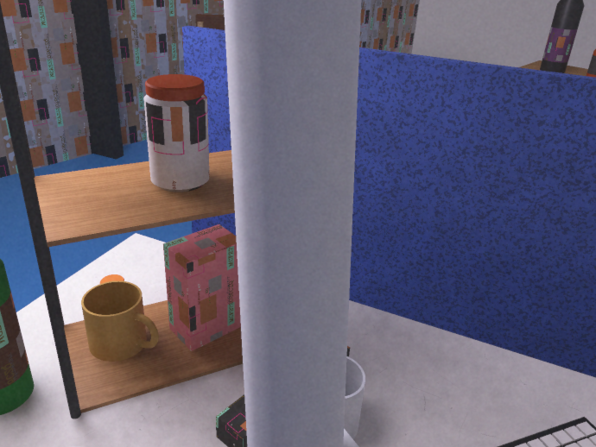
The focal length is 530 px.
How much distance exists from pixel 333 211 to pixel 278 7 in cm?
9.2

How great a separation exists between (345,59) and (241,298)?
0.432 ft

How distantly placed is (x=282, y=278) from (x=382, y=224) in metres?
0.796

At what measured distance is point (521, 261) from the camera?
948 mm

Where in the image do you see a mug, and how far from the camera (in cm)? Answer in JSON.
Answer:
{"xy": [117, 328], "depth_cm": 69.9}

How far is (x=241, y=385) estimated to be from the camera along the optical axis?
0.708 meters

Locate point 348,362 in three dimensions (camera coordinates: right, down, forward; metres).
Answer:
(0.061, 0.168, 0.650)

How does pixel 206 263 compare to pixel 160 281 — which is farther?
pixel 160 281

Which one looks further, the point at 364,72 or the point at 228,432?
the point at 364,72

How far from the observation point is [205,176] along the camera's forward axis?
25.77 inches

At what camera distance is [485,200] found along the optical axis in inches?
36.50

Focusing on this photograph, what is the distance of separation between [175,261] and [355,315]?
1.017 feet

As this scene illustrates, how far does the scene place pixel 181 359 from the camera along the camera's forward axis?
2.409ft

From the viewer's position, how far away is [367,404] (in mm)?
693

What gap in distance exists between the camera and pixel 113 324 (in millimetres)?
694

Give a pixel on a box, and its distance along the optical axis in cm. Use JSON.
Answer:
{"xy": [202, 286], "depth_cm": 71.1}

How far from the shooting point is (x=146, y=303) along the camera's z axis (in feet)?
2.776

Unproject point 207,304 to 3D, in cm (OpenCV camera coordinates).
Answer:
(-12.5, 11.1, 73.2)

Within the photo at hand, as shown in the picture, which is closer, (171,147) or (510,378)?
(171,147)

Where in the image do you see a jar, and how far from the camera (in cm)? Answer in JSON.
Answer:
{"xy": [177, 132], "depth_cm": 60.4}
